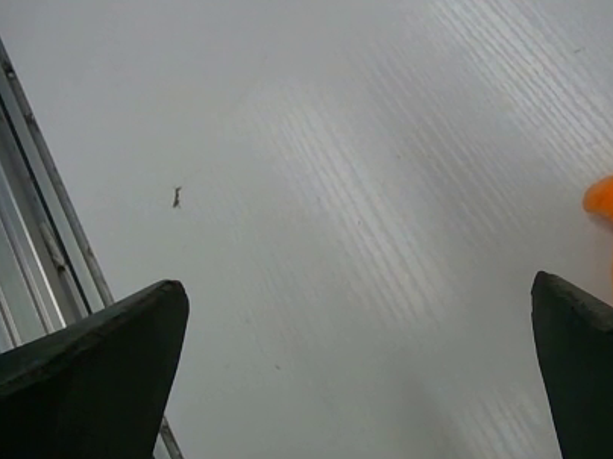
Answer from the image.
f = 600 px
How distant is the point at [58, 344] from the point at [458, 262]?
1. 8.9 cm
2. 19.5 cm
2
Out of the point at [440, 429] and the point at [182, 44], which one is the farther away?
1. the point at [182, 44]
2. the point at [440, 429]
1
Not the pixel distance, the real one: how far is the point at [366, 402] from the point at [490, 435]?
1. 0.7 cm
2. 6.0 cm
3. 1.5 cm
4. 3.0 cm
2
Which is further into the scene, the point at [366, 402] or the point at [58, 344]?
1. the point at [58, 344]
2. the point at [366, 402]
2
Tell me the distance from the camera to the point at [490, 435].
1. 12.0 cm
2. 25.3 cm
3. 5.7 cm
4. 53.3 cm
2
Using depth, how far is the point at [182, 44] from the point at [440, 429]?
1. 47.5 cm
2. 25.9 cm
2
